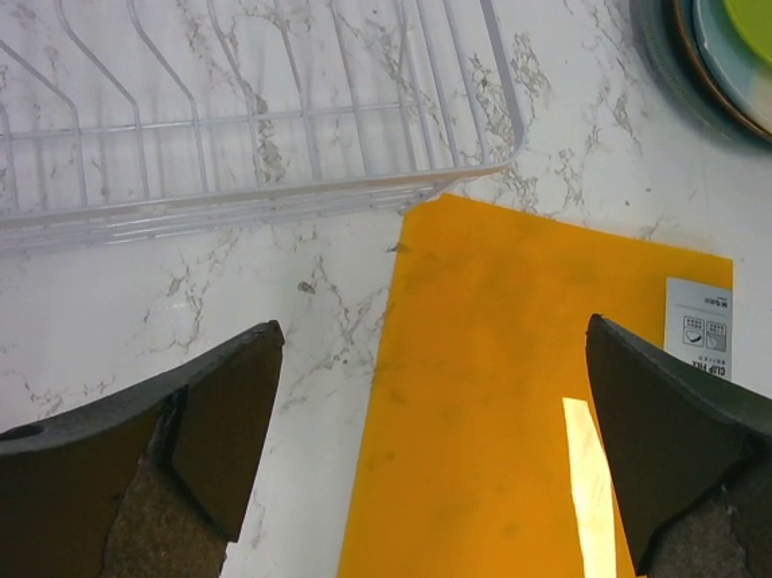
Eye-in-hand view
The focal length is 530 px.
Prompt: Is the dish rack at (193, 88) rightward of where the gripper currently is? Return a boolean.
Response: false

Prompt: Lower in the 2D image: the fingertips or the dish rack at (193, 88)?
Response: the fingertips

